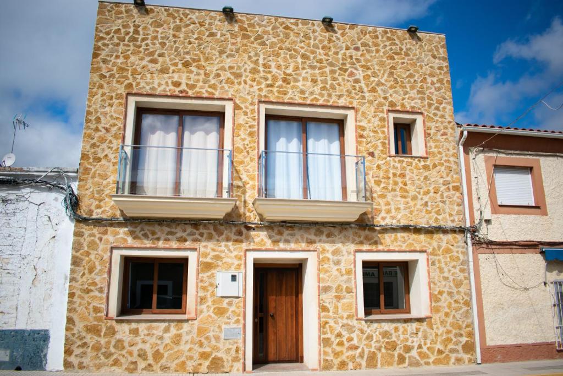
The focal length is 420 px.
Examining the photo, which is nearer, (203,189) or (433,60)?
(203,189)

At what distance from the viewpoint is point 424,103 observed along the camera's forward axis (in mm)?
10102

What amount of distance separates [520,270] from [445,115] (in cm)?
399

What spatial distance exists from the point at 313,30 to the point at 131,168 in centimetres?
524

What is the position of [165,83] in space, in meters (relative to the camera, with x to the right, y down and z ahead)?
(-2.52, -2.27, 9.12)

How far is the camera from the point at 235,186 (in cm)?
889

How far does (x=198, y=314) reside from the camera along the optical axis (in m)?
8.26

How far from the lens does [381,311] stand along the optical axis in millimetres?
9219

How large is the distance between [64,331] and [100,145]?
3704 millimetres

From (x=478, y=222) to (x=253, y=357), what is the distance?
591 centimetres

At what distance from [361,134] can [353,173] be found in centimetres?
96

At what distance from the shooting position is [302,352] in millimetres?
9016

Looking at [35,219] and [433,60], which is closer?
[35,219]

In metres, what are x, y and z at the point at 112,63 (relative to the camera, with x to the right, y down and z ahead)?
(-3.65, -2.71, 9.09)

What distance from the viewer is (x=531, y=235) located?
9.90m

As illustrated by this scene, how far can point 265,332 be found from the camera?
902 cm

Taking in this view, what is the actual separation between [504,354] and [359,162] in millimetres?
5283

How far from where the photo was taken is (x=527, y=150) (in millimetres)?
10461

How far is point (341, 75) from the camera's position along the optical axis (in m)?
9.81

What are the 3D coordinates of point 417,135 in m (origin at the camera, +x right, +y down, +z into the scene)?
(3.26, -1.27, 10.07)
